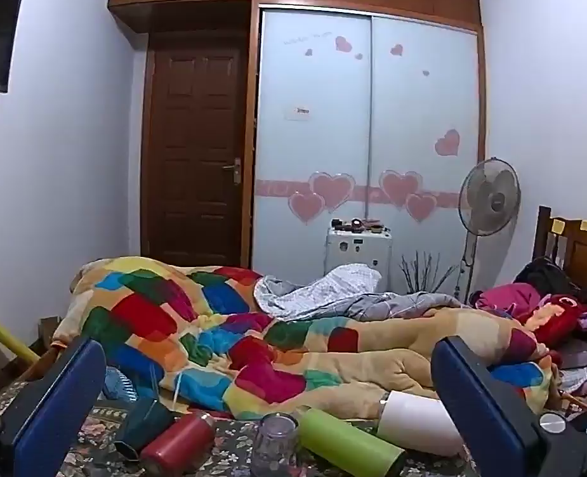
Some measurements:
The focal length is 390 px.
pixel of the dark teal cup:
(142, 427)
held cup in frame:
no
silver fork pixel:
not in view
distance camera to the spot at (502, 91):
208.2 centimeters
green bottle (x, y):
(353, 445)
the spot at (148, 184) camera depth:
301.4 centimeters
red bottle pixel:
(177, 445)
